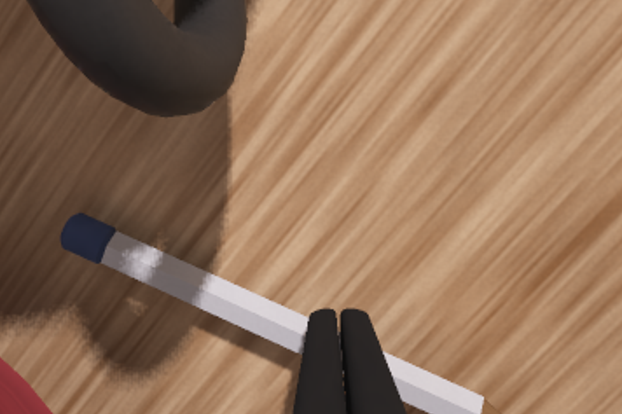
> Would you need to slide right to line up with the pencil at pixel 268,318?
No.
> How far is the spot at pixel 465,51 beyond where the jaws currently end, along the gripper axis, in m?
0.017m.
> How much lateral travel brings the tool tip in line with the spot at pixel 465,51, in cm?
Right 2.1cm.
